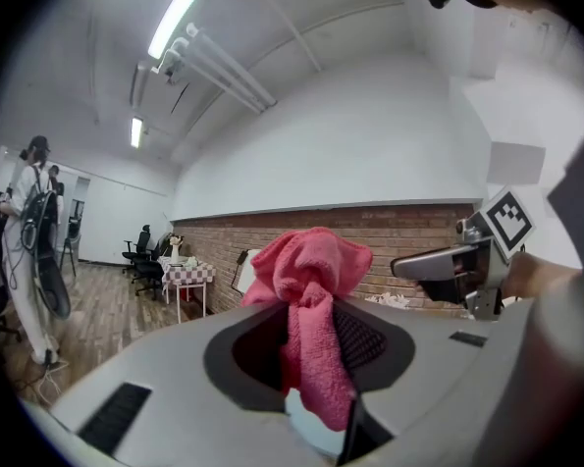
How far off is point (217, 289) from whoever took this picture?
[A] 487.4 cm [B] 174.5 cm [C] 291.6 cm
B
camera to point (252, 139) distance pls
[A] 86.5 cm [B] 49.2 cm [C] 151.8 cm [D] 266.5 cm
C
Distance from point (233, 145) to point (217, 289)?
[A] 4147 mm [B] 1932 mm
B
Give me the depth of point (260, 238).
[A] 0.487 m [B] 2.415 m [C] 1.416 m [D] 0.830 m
C
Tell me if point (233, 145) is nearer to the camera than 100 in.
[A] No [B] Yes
B
